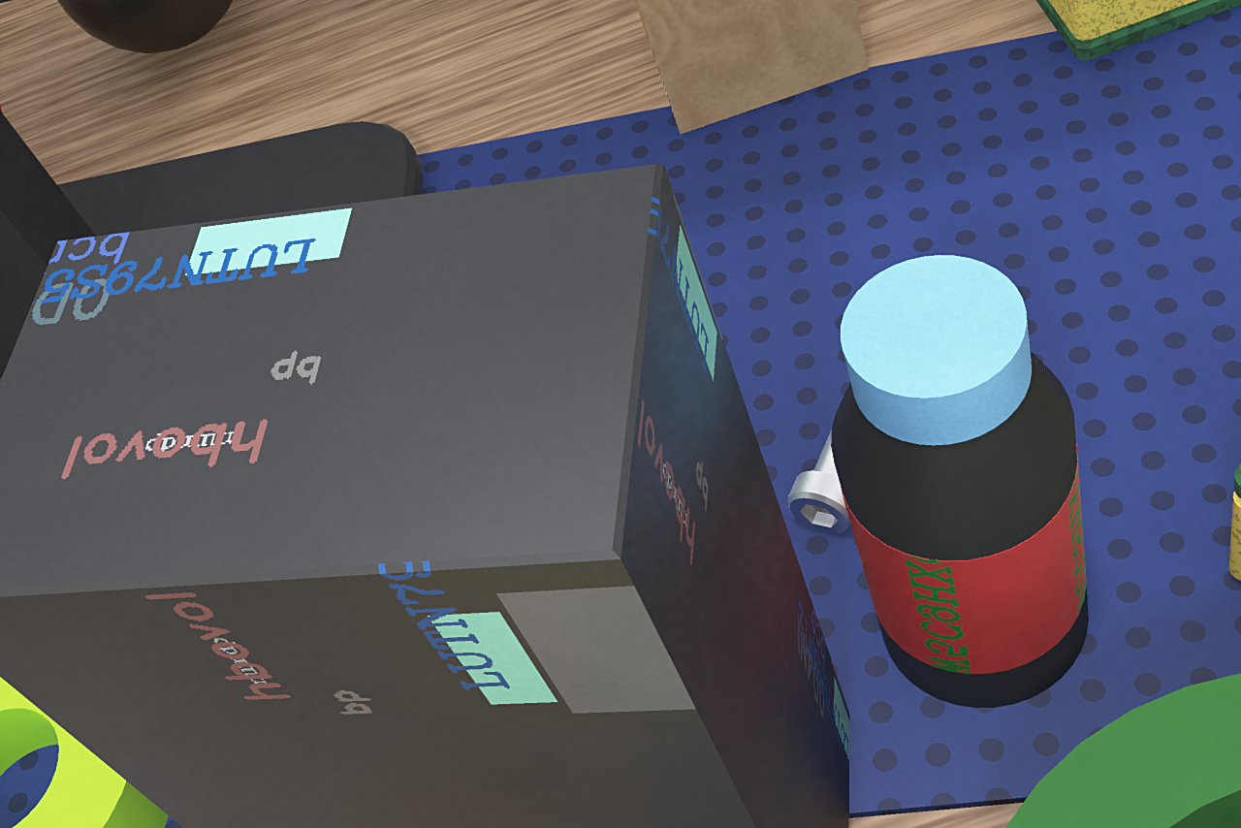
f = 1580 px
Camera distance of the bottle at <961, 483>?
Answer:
About 10.3 inches.
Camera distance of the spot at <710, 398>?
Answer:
About 8.6 inches.
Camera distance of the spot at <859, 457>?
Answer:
About 10.7 inches.
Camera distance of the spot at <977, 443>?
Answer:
About 10.2 inches.
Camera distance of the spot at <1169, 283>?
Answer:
About 14.5 inches.
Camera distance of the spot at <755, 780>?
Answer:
About 8.9 inches.
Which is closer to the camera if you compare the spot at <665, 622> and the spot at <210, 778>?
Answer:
The spot at <665, 622>.
